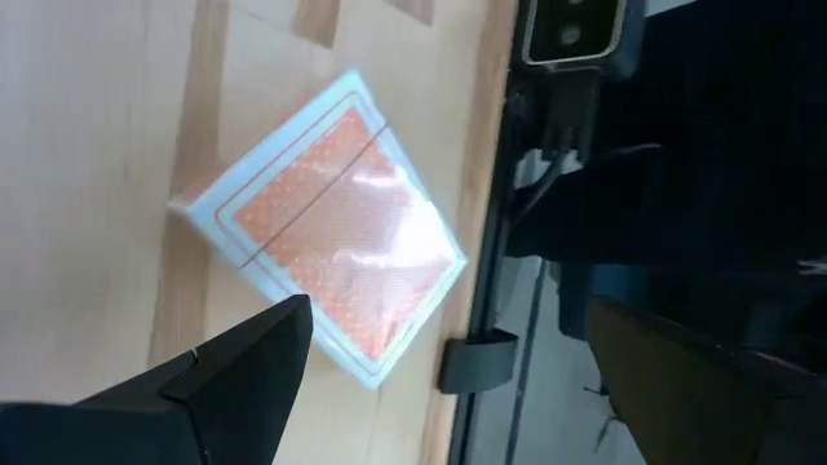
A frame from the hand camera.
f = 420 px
The orange tile has a depth from the camera of 5.4 inches.
Measured against the claw, the orange tile lies left.
